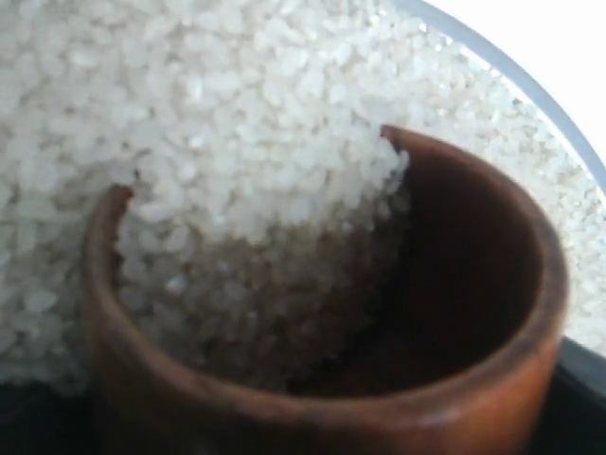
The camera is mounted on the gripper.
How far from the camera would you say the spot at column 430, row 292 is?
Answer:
10.6 centimeters
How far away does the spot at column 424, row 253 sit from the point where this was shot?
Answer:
10.6 centimeters
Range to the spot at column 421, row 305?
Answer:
10.7 centimeters
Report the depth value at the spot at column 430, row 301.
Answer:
10.6 centimeters
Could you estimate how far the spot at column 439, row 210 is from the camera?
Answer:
10.0 centimeters
